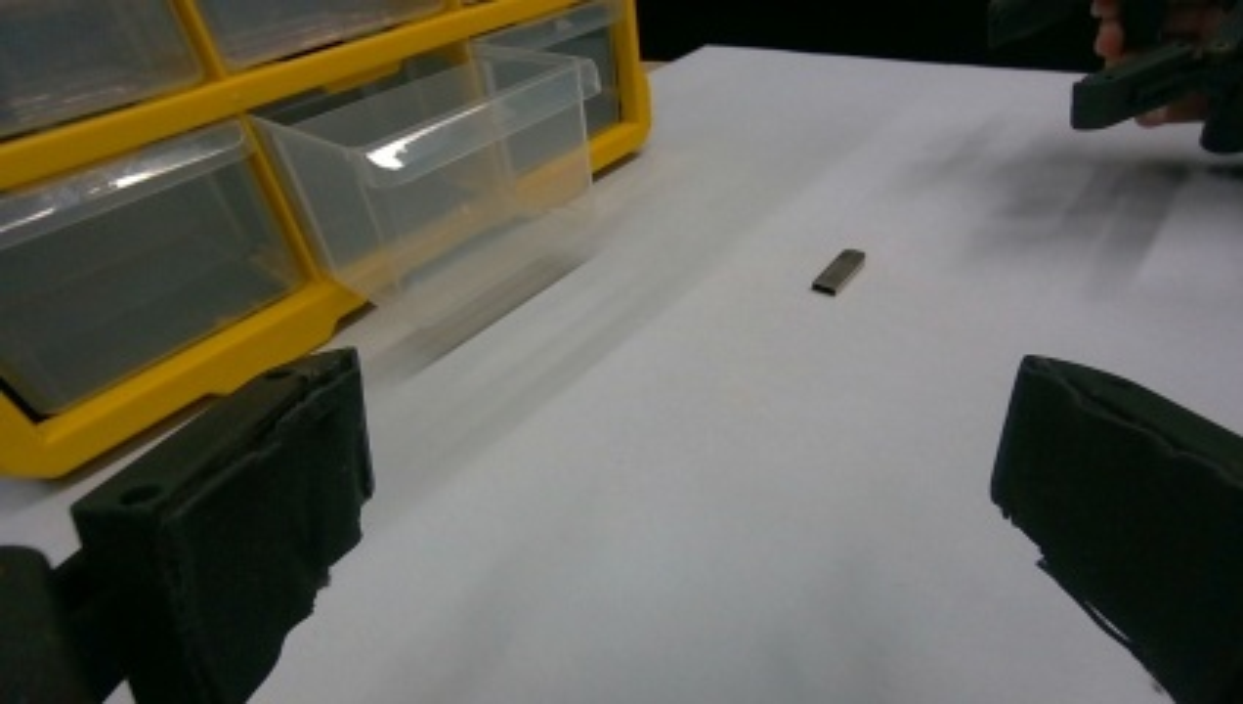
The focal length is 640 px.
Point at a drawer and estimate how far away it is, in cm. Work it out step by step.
Pixel: (145, 250)
Opposite edges: (90, 171), (162, 357)
Span in the image = √((162 - 90)² + (357 - 171)²) = 199 px
Real span ≈ 7.9 cm
Depth = focal length · real span / span in the image = 640 · 7.9 / 199 = 25.4 cm
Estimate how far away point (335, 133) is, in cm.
27.5
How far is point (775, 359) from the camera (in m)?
0.268
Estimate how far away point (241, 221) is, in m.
0.277
